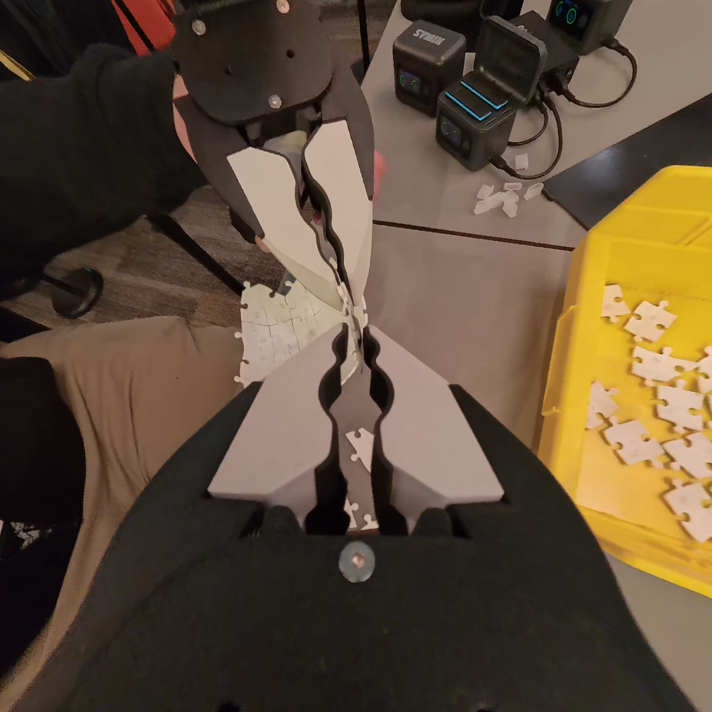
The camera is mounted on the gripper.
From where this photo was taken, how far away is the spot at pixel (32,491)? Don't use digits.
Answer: Two hundred sixty millimetres
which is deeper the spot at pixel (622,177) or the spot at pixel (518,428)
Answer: The spot at pixel (622,177)
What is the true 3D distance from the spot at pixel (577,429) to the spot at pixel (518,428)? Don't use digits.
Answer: Fifty-five millimetres
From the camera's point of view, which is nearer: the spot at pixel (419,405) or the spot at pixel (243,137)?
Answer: The spot at pixel (419,405)
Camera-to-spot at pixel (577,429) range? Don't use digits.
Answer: One hundred eighty-nine millimetres
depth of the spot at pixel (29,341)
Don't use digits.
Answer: Three hundred sixty-four millimetres
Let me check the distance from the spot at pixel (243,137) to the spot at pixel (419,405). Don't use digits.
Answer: One hundred sixty-two millimetres
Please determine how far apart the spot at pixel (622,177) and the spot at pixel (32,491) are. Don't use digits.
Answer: Six hundred twenty-one millimetres
